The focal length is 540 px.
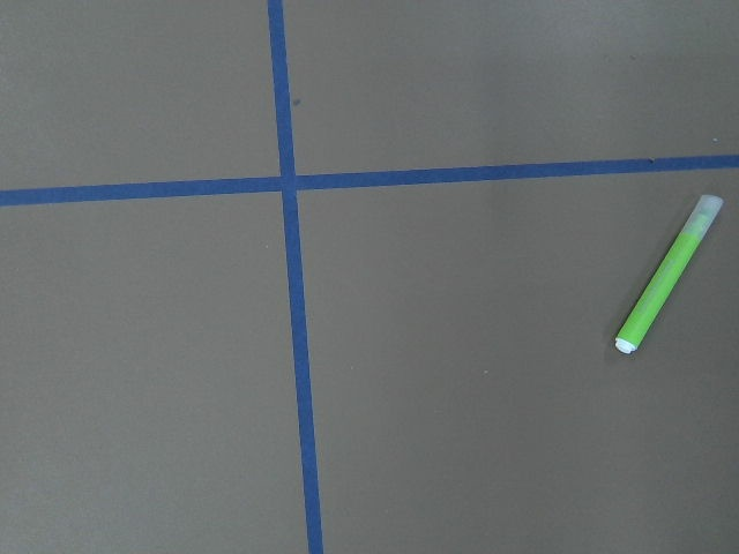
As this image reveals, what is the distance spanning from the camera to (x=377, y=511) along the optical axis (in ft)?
1.237

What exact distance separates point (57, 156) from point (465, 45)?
290 millimetres

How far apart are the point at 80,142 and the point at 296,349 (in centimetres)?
19.8

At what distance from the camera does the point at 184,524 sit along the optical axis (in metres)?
0.362

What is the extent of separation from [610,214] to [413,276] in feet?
0.508

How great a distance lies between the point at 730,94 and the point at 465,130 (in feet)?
0.696

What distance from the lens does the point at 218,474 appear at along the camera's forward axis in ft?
1.195

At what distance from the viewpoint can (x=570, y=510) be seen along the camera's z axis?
1.292ft

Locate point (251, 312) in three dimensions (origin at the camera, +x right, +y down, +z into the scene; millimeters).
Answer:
(-81, 23, 367)

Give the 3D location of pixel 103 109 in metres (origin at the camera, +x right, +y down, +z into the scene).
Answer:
(-0.177, -0.113, 0.355)

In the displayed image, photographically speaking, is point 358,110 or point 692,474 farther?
point 692,474

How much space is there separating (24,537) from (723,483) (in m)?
0.501

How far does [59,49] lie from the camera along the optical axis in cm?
35.2

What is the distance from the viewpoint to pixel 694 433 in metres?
0.405

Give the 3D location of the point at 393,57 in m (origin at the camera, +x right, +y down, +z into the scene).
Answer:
(0.017, -0.157, 0.378)

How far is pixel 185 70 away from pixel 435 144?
17.8 cm

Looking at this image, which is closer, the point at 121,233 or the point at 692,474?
the point at 121,233

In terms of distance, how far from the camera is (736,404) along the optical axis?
16.10 inches

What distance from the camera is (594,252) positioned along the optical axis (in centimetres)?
39.5

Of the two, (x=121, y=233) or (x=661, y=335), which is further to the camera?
(x=661, y=335)

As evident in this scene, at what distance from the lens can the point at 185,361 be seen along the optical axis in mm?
362
